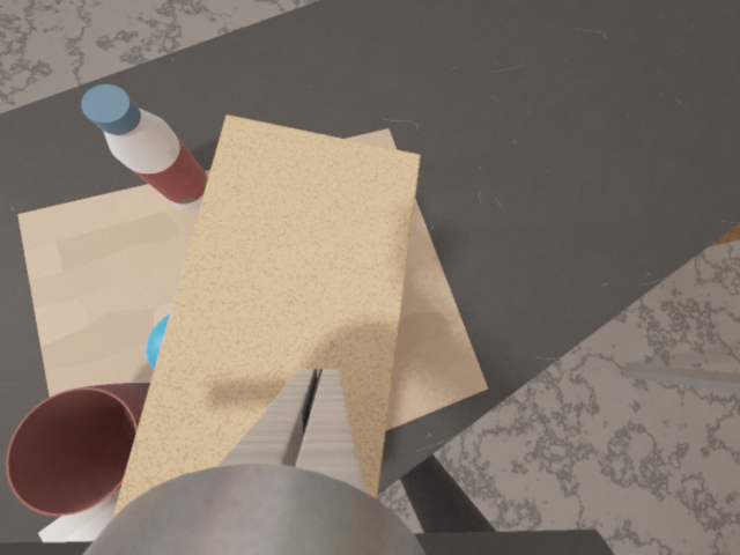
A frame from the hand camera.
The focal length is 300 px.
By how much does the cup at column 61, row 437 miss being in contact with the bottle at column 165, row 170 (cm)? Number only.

17

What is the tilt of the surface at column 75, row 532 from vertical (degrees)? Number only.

73

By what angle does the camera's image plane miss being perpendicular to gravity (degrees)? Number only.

13

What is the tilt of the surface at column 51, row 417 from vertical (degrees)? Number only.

5

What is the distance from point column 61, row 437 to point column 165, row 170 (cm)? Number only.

22

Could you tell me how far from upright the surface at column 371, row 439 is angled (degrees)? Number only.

90

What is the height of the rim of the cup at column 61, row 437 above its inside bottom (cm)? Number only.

9

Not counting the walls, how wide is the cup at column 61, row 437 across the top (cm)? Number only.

7

